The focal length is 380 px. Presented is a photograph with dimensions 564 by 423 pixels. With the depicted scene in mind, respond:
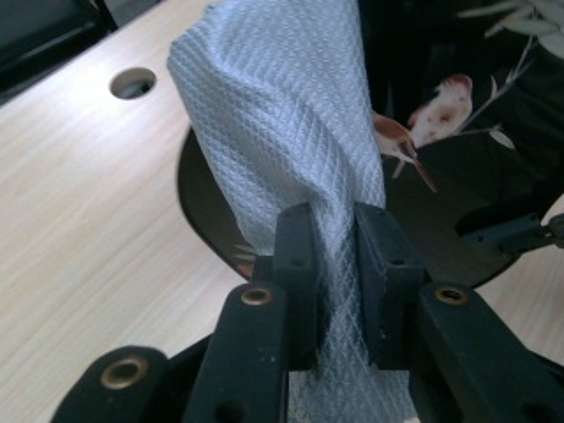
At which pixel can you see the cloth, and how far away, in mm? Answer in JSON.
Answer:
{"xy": [291, 133], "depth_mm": 94}

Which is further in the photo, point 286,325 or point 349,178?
point 349,178

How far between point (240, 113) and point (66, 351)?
0.266m

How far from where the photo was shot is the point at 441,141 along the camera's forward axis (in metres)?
0.154

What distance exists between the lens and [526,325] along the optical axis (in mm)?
272

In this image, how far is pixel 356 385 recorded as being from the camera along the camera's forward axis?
3.39 inches

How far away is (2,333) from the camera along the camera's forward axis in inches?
11.31

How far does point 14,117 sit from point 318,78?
1.331 ft

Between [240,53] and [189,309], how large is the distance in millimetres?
232

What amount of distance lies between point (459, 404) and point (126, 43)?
0.493m

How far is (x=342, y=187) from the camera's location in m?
0.098

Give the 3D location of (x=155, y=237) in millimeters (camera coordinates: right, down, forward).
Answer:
(-104, 21, 321)

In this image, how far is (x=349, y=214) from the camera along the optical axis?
0.096 meters

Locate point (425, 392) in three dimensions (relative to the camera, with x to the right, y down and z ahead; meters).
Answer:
(0.027, 0.033, 0.070)

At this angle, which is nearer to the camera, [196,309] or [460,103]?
[460,103]

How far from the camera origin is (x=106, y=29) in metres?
0.920

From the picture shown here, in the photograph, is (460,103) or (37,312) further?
(37,312)

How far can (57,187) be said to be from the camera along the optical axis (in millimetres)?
348
